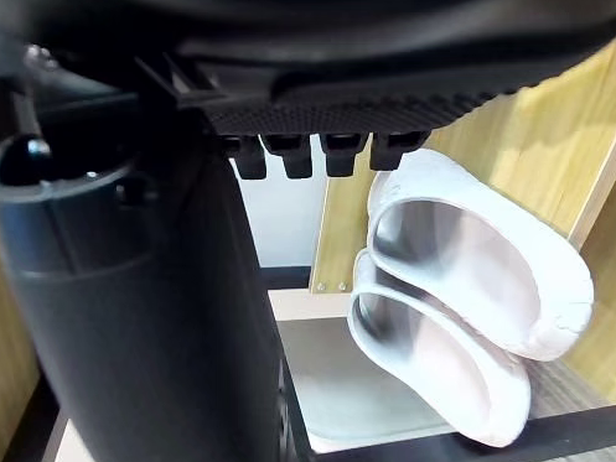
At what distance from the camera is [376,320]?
348mm

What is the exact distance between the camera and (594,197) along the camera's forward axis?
0.694 ft

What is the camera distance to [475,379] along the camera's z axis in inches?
10.01

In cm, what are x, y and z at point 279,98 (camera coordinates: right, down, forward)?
(-0.4, -1.9, 5.3)

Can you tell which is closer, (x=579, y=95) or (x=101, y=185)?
(x=101, y=185)

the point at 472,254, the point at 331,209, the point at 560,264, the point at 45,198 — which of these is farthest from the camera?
the point at 331,209

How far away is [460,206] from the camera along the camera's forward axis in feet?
0.834

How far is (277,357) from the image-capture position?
0.262 ft

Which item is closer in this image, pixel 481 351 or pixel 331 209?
pixel 481 351

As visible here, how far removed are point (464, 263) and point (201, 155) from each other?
10.42 inches

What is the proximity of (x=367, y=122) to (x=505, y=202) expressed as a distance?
0.703ft

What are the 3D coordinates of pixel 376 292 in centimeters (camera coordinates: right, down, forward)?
(6.0, 5.4, 32.5)

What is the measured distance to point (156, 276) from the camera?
0.050 metres

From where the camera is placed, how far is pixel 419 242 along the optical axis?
310 mm

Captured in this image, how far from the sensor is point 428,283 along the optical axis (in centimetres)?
29.6

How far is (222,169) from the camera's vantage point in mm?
60

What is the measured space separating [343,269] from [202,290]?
0.393 meters

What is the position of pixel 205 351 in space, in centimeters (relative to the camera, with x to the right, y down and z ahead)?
(-1.6, 1.8, 5.6)

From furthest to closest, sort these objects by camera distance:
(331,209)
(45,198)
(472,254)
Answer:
1. (331,209)
2. (472,254)
3. (45,198)

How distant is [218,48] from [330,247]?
0.384 meters

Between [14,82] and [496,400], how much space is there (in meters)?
0.274

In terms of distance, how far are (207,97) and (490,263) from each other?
258 millimetres

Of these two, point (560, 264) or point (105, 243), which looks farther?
point (560, 264)
